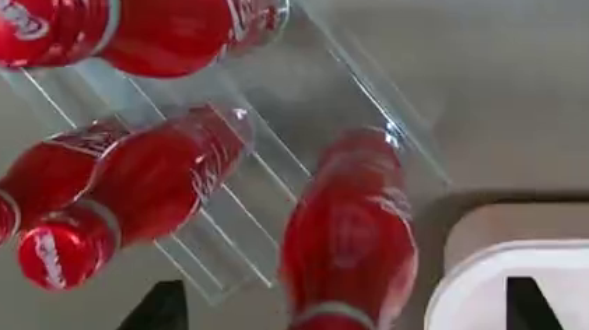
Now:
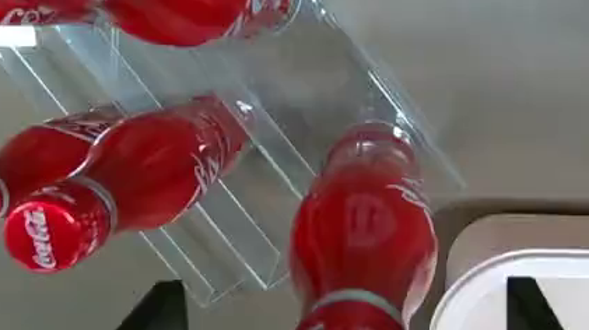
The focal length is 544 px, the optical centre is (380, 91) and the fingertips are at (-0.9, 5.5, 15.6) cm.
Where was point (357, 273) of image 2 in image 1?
[337, 285]
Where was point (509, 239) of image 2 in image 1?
[504, 228]
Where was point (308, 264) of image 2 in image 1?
[294, 276]
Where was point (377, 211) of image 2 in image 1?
[358, 222]
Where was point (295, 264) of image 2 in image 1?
[285, 274]
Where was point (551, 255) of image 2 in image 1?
[544, 246]
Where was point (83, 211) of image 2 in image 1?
[88, 233]
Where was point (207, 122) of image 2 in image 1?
[204, 134]
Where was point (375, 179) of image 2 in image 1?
[358, 189]
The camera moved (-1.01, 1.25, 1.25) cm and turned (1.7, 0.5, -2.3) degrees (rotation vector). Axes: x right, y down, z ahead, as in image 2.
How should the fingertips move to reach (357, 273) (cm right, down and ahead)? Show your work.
In image 1: (337, 285)
Lens distortion: small
Without the rotation = (337, 285) rotated by (-1.7, -0.5, 2.3) degrees = (324, 302)
Parallax in x = 324 - 357 = -33 px
Pixels from centre = 324 - 380 = -56 px
Depth = (focal length * move right - pixels from centre * move ahead) / parallax = (544 * (-1.01) - (-56) * 1.25) / (-33) = (-549.44 - (-70)) / (-33) = -479.44 / (-33) = 14.5 cm
Right of the camera = (x - centre x) * depth / focal length = (357 - 380) * 14.5 / 544 = -0.6 cm
Down from the camera = (y - centre y) * depth / focal length = (273 - 91) * 14.5 / 544 = 4.9 cm
Offset = (right, down, depth) - fingertips = (-0.6, 4.9, 14.5) - (-0.9, 5.5, 15.6) = (0.3, -0.6, -1.1) cm
Between the fingers? yes
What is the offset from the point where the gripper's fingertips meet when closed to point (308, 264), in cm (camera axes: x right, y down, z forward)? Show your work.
In image 1: (294, 276)
Lens distortion: small
Without the rotation = (294, 276) rotated by (-1.7, -0.5, 2.3) degrees = (280, 291)
Parallax in x = 280 - 308 = -28 px
Pixels from centre = 280 - 380 = -100 px
Depth = (focal length * move right - pixels from centre * move ahead) / parallax = (544 * (-1.01) - (-100) * 1.25) / (-28) = (-549.44 - (-125)) / (-28) = -424.44 / (-28) = 15.2 cm
Right of the camera = (x - centre x) * depth / focal length = (308 - 380) * 15.2 / 544 = -2.0 cm
Down from the camera = (y - centre y) * depth / focal length = (264 - 91) * 15.2 / 544 = 4.8 cm
Offset = (right, down, depth) - fingertips = (-2.0, 4.8, 15.2) - (-0.9, 5.5, 15.6) = (-1.1, -0.7, -0.4) cm
Between the fingers? yes
